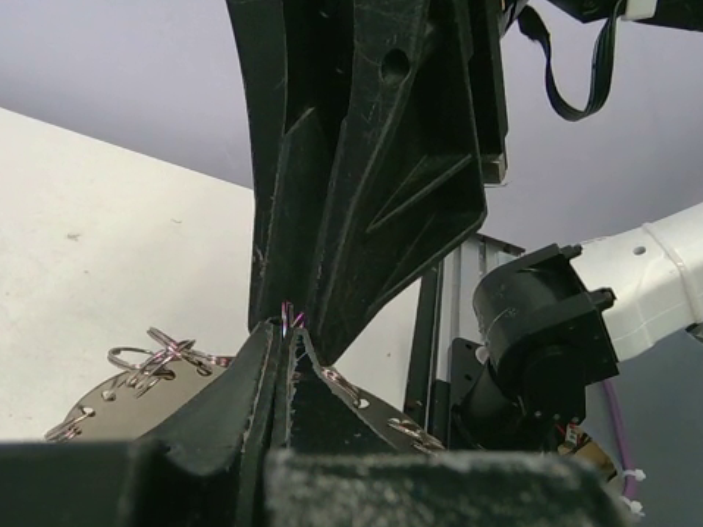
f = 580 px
How far away from the viewer does pixel (x=551, y=422) sit? Report lengths in millimeters. Just the number. -> 386
Could you tell me how far apart pixel (x=104, y=342) and pixel (x=251, y=444) really are? Report lengths in millimeters. Just the number. -> 376
Looking at this photo, what's the depth of pixel (x=251, y=444)? Report lengths in millimeters. Just the number. -> 76
How far does the camera sit from pixel (x=104, y=154)? Report lengths in millimeters. Just the number. -> 625
Work out how far pixel (x=669, y=85) is from the camera's viewpoint. Report lengths in millimeters. Just the number. -> 575
i need the depth for pixel (x=364, y=77)
Report lengths in millimeters. Just the number. -> 154
